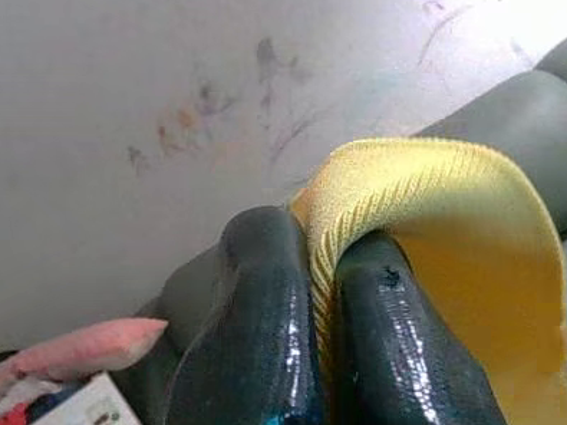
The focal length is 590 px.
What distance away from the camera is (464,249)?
0.102 metres

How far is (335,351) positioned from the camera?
72 millimetres

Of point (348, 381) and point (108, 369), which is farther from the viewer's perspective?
point (108, 369)

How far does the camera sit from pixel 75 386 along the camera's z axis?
1.033 meters

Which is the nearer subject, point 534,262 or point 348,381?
point 348,381

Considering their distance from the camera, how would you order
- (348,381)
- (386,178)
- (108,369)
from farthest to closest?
(108,369) → (386,178) → (348,381)

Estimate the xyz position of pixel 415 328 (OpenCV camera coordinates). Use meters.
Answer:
(0.015, 0.013, 0.065)

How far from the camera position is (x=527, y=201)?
100mm

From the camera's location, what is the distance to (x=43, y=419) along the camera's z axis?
3.181 ft

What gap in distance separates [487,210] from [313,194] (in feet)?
0.103

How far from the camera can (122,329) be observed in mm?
1159

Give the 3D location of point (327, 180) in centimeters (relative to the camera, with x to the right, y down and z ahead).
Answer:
(0.7, -0.5, 9.0)

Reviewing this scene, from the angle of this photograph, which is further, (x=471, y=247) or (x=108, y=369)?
(x=108, y=369)

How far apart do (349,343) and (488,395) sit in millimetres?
16

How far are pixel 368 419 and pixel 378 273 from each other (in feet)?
0.059

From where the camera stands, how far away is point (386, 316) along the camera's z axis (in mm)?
66

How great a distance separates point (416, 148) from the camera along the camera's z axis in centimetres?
9.5

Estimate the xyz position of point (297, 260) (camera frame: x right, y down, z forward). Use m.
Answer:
(0.002, 0.006, 0.074)

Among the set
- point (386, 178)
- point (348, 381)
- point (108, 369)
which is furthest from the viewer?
point (108, 369)

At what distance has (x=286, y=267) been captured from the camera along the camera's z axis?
7.1 cm

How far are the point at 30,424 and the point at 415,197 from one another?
1.049 m

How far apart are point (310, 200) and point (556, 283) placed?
0.051 meters

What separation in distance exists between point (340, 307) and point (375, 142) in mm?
33
